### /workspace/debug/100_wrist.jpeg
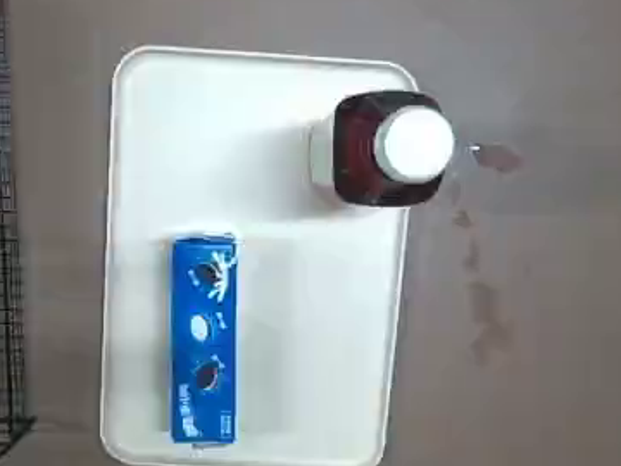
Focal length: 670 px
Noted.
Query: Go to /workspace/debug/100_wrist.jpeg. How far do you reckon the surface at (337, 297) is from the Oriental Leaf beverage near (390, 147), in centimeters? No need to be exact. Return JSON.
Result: {"value_cm": 27}
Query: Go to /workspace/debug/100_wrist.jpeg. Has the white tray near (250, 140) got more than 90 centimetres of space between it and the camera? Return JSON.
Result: {"value": false}
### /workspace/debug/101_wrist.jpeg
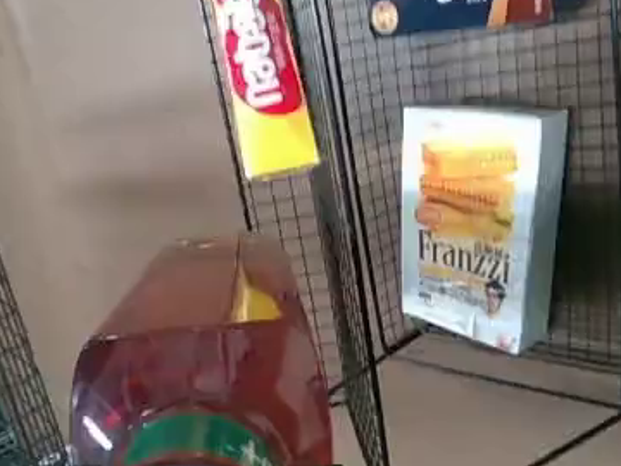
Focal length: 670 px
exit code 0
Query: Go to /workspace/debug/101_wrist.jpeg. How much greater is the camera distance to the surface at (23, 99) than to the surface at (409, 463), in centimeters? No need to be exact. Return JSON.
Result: {"value_cm": 34}
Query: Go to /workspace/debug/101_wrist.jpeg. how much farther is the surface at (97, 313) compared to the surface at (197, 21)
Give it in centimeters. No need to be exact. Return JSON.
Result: {"value_cm": 38}
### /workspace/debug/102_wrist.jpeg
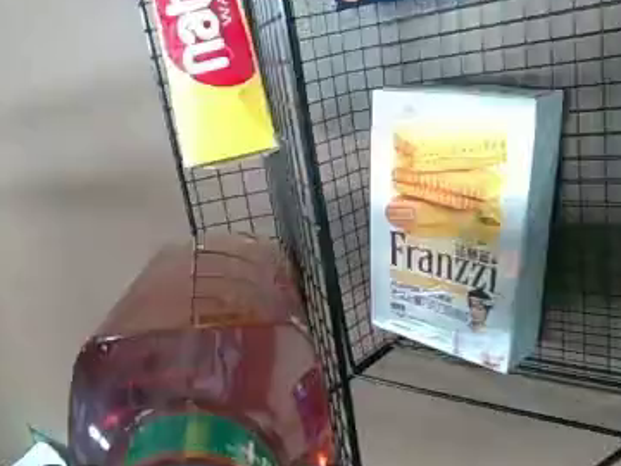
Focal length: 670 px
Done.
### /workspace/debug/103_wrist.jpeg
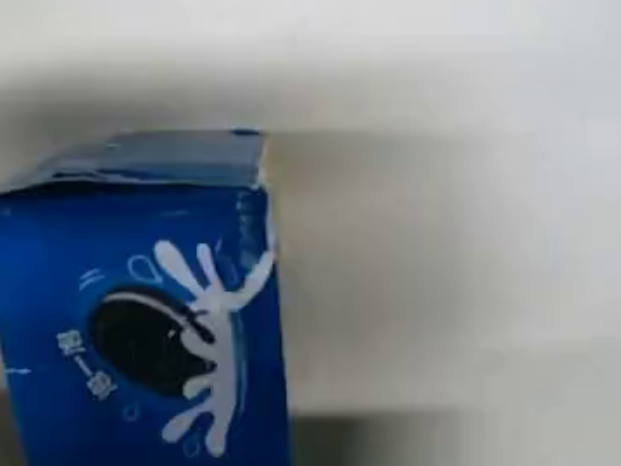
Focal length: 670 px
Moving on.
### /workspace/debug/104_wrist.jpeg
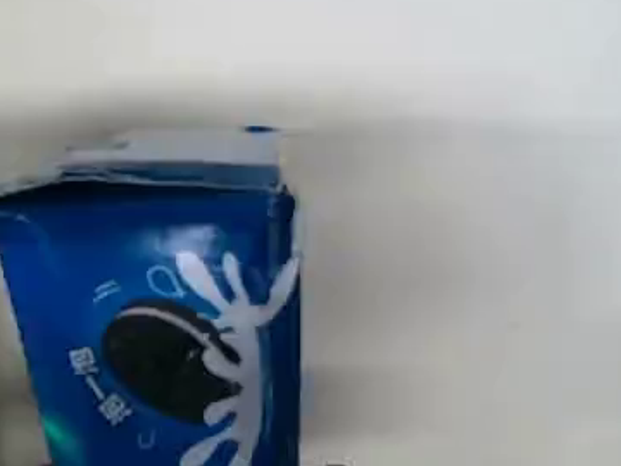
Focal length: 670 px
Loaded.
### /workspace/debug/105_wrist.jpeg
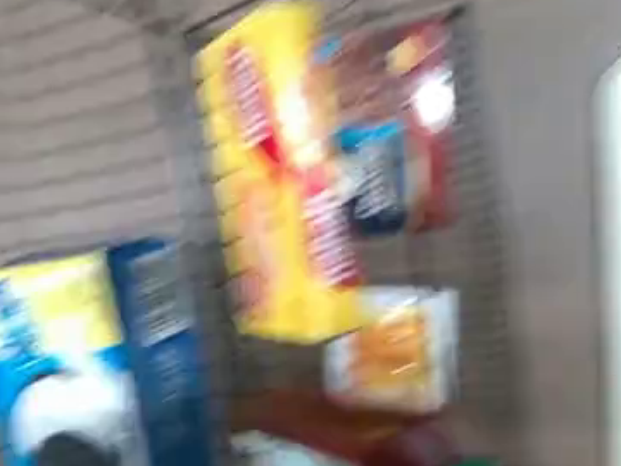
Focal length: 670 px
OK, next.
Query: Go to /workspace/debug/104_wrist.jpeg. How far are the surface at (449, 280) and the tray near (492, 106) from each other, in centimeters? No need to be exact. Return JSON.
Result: {"value_cm": 6}
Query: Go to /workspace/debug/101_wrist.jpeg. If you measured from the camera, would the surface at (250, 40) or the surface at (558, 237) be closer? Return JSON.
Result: {"value": "surface at (250, 40)"}
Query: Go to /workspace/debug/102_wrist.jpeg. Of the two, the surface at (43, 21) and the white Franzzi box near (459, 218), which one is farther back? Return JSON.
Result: {"value": "surface at (43, 21)"}
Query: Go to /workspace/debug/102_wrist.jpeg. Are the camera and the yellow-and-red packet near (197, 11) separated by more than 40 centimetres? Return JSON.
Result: {"value": false}
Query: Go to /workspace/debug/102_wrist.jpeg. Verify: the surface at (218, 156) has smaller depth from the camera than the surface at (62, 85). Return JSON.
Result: {"value": true}
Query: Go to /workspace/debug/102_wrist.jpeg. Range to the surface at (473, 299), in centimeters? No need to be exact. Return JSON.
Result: {"value_cm": 40}
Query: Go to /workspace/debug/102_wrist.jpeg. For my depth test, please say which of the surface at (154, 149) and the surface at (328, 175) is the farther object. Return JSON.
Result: {"value": "surface at (154, 149)"}
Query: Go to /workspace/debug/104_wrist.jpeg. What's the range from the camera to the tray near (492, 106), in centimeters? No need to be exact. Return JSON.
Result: {"value_cm": 21}
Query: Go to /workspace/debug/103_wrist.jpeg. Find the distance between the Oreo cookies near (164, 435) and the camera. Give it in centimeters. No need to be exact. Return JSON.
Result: {"value_cm": 12}
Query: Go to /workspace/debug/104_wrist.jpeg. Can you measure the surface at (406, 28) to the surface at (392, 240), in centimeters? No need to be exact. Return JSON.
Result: {"value_cm": 6}
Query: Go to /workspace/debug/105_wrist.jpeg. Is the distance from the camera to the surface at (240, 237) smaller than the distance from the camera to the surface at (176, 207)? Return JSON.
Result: {"value": true}
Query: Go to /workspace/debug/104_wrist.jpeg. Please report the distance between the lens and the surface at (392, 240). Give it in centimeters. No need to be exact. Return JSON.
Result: {"value_cm": 22}
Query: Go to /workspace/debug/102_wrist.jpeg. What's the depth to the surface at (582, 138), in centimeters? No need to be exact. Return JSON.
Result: {"value_cm": 38}
